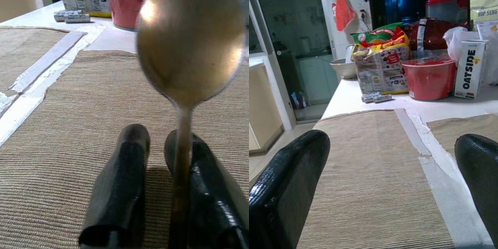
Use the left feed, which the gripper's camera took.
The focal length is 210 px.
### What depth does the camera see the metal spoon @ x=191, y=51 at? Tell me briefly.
About 8.3 centimeters.

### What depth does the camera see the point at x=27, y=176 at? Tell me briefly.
About 10.6 centimeters.

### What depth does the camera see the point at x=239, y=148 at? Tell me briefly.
About 11.1 centimeters.

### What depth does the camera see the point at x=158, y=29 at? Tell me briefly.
About 8.4 centimeters.

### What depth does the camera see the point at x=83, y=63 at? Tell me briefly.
About 21.8 centimeters.

